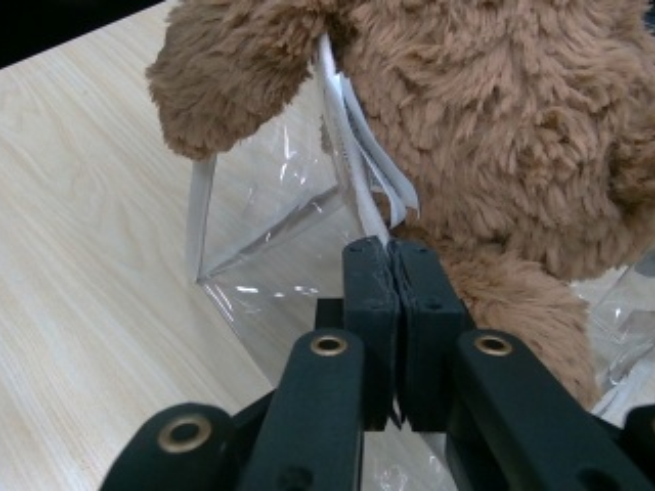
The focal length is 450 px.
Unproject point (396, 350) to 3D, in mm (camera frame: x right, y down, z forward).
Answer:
(13, 20, 82)

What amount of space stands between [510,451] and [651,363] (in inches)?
11.73

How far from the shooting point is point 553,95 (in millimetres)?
132

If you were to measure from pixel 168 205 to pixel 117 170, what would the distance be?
62 mm

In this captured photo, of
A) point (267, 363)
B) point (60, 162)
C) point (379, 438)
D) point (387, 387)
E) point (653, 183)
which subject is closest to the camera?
point (387, 387)

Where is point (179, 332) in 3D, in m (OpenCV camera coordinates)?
(-0.096, 0.057, 0.293)

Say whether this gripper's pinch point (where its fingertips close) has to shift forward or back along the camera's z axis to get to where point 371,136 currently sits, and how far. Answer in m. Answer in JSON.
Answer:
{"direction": "forward", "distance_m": 0.020}

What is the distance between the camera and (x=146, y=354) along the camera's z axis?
0.937 feet

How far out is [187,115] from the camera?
0.16 m

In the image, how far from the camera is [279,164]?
374 millimetres

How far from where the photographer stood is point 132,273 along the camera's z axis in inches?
12.53

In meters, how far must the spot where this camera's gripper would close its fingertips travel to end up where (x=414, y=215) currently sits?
0.04

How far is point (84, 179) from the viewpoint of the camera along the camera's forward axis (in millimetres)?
368

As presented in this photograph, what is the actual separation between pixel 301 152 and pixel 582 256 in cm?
27.3

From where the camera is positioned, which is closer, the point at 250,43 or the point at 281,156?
the point at 250,43

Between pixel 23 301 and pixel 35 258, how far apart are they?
34mm

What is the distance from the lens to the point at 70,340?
0.958 ft

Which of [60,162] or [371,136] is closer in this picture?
[371,136]

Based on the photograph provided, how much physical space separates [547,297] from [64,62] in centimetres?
50.5

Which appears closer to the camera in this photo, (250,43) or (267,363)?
(250,43)

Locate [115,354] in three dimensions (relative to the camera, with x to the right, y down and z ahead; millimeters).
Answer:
(-134, 69, 286)

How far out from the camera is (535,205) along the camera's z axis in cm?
12.8

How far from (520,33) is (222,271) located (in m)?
0.24

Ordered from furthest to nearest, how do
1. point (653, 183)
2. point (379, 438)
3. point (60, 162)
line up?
point (60, 162), point (379, 438), point (653, 183)

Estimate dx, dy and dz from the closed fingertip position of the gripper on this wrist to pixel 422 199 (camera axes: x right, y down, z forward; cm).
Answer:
(1.7, -2.1, 3.0)

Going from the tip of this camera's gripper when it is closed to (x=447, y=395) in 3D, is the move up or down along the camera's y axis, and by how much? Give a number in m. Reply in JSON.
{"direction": "down", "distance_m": 0.020}

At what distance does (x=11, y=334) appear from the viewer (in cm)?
29.5
